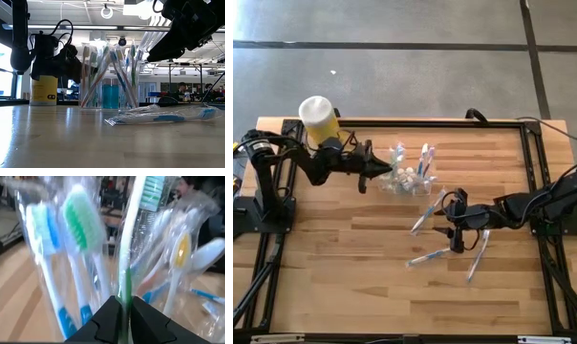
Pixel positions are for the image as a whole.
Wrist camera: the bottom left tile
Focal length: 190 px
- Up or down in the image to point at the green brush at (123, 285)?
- up
